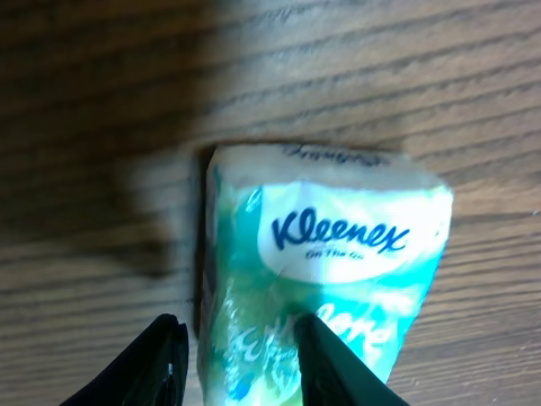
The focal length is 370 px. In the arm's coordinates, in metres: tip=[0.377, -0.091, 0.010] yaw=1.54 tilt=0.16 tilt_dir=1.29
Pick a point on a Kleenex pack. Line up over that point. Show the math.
Kleenex pack: pixel (327, 220)
Where the gripper would land: (236, 333)
Offset right in the image ~ 0.018 m
Offset up in the image ~ 0.035 m
Image right, in the arm's axes = (cos(yaw), sin(yaw)) = (cos(1.54), sin(1.54)) = (0.031, 1.000)
Image up, in the arm's axes = (-sin(yaw), cos(yaw)) = (-1.000, 0.031)
Move = offset right * image right + offset up * image up = 0.018 * (0.031, 1.000) + 0.035 * (-1.000, 0.031) = (-0.034, 0.019) m
Goal = tip + move = (0.377, -0.091) + (-0.034, 0.019) = (0.343, -0.072) m
Distance to move = sqrt((-0.034)**2 + 0.019**2) = 0.039 m
Lined up already (within 0.02 m)? 0.039 >= 0.02, so no
